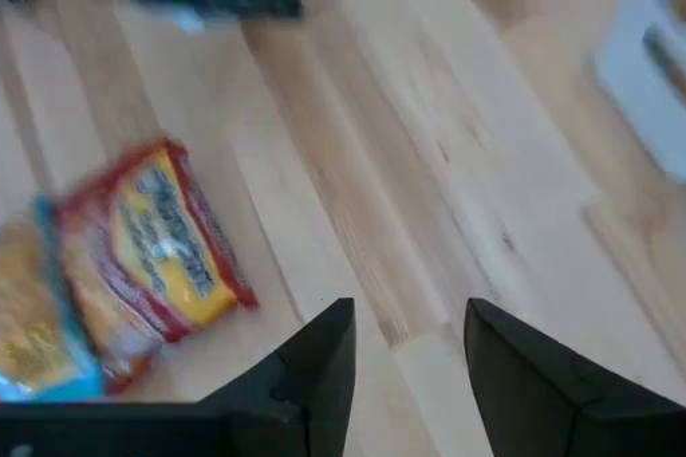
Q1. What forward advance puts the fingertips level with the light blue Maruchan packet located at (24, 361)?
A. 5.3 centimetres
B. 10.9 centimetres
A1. B

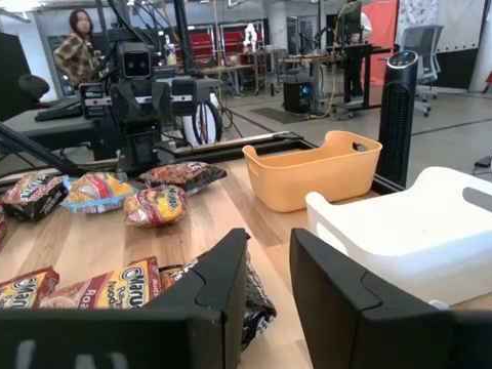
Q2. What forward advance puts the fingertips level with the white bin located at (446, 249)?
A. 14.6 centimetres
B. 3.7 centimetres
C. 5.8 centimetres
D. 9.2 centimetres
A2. A

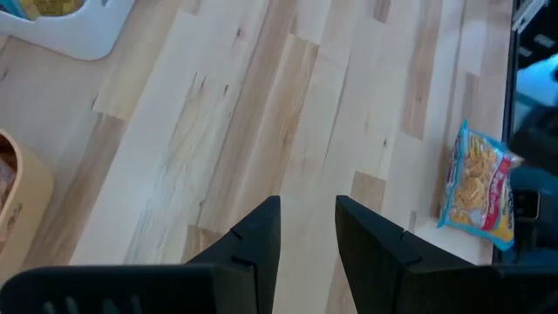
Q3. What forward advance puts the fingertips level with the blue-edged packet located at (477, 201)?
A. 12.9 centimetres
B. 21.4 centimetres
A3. B

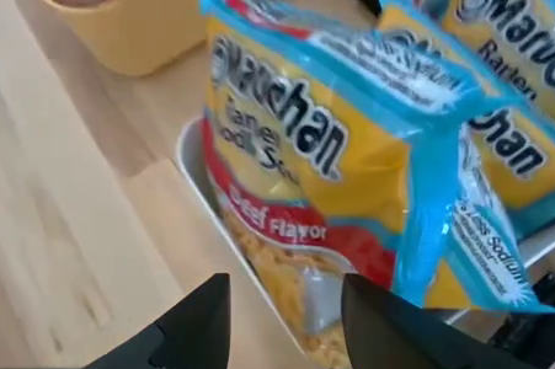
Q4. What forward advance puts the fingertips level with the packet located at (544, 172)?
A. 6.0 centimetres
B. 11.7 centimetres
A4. A

